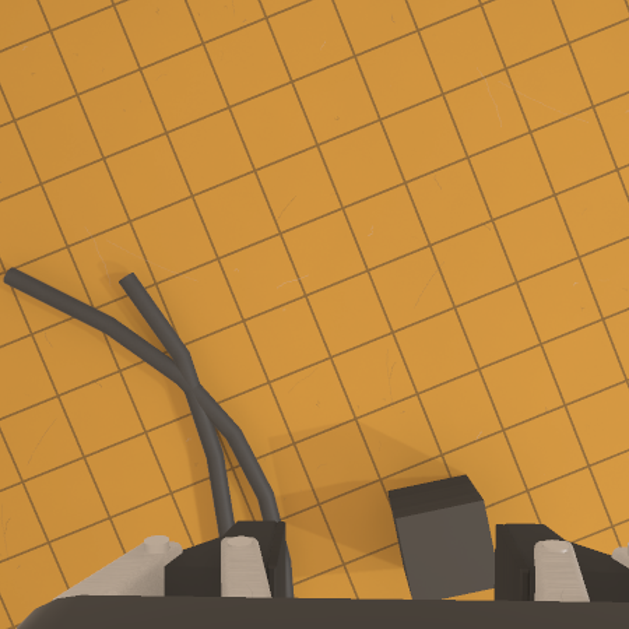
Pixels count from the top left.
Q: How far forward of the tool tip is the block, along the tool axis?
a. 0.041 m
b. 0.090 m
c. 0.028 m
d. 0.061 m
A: b
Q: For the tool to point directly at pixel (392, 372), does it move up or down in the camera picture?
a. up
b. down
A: a
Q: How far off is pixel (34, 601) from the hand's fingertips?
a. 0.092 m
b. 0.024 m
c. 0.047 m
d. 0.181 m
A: d
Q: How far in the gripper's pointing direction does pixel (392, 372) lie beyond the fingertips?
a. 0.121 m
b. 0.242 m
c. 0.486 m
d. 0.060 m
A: a
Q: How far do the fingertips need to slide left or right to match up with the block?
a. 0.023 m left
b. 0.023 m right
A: b
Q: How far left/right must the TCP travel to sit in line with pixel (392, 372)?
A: 0.008 m right
